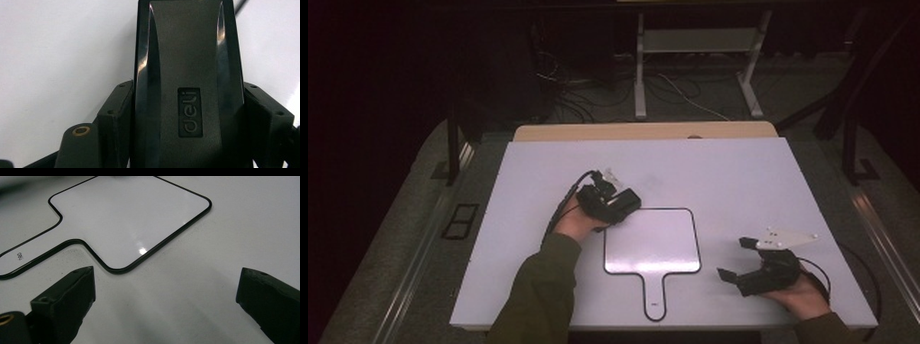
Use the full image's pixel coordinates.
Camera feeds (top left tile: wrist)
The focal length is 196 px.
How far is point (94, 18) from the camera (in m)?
0.14
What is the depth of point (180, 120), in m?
0.07
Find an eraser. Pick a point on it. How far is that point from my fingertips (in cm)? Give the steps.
Where the fingertips would meet: pixel (185, 95), depth ≈ 11.4 cm
Eraser: pixel (186, 92), depth ≈ 7.7 cm
Ahead = object depth − fingertip depth = 7.7 − 11.4 = -3.7 cm
Right of the fingertips ≈ -0.2 cm
Down from the fingertips ≈ -0.4 cm
Straight-line distance = √(ahead² + right² + down²) = √((-3.7)² + (-0.2)² + (-0.4)²) = 3.7 cm
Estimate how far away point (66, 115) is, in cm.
11.8
